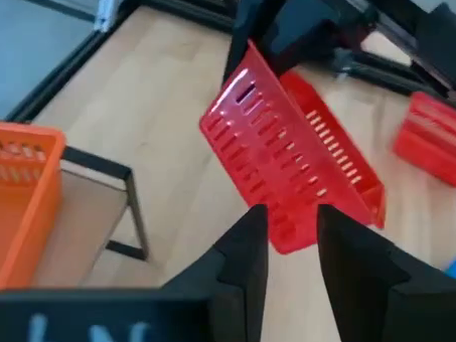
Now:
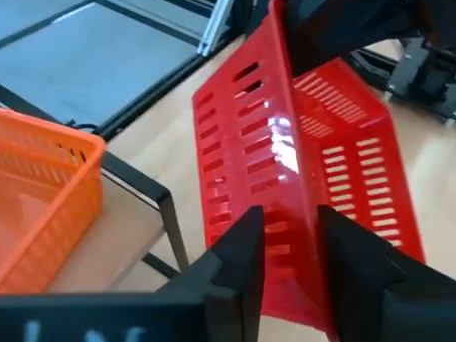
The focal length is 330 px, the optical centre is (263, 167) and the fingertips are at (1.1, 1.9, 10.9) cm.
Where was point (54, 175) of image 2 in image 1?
[13, 174]
